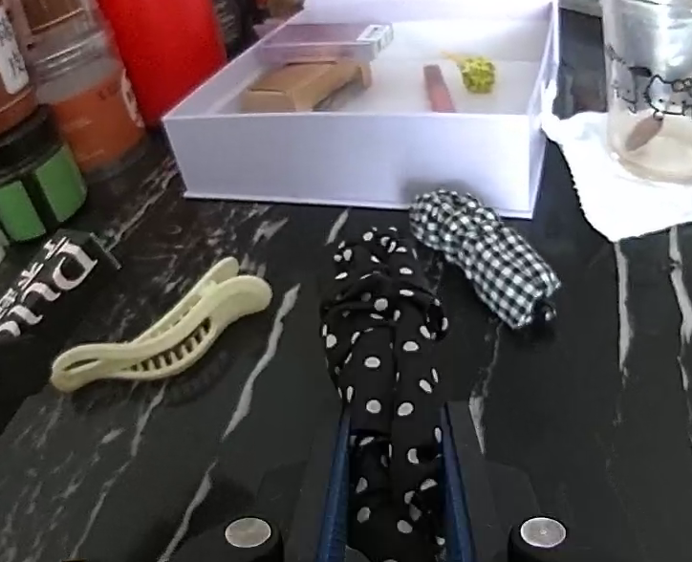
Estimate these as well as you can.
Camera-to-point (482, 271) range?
246mm.
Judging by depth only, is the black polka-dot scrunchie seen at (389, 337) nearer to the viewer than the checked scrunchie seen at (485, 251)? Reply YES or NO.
YES.
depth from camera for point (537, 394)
214mm.
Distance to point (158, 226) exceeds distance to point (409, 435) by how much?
250mm.
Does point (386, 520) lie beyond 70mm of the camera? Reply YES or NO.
YES.
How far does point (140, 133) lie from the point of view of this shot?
439mm.
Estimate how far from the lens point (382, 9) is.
462mm.
